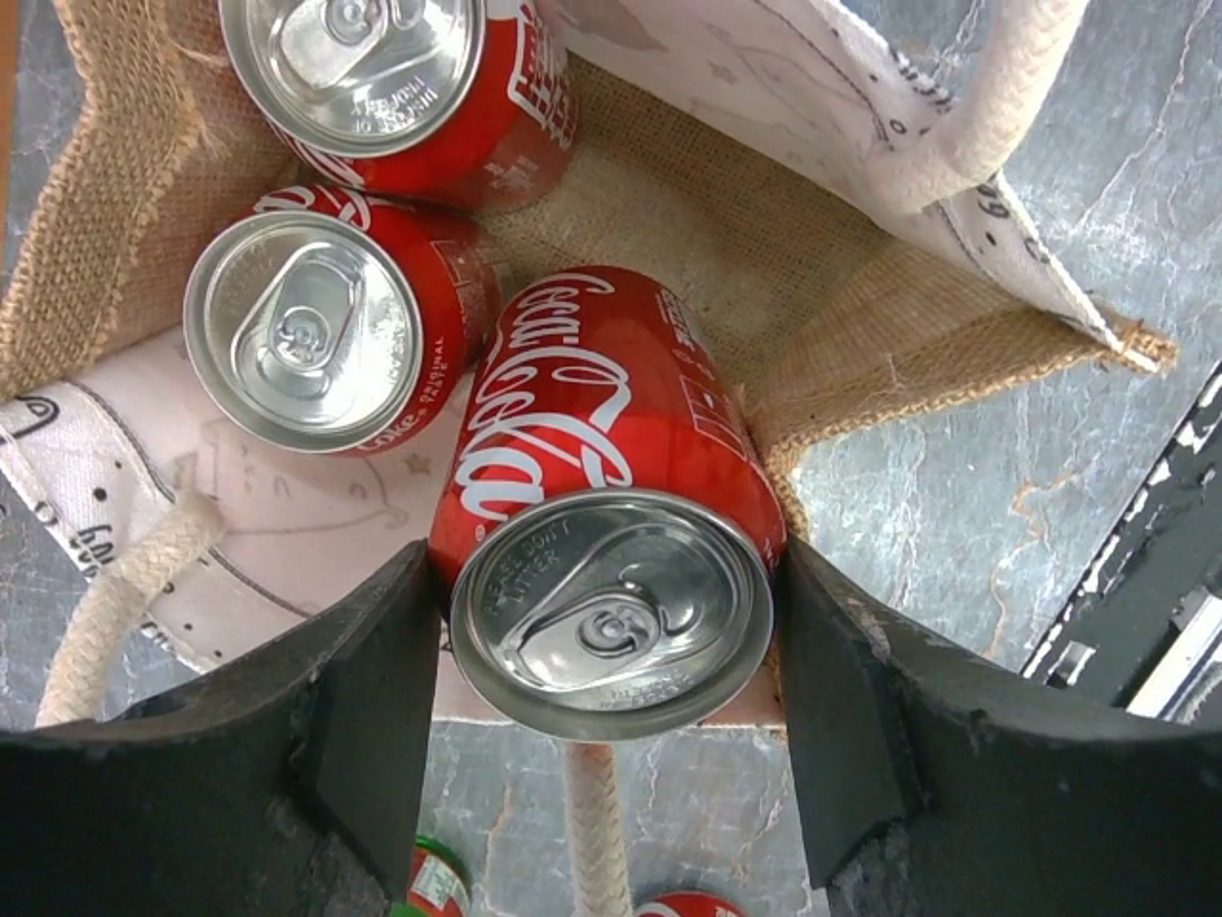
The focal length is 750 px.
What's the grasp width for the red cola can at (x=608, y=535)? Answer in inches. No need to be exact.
2 in

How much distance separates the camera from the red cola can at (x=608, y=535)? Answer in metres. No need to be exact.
0.12 m

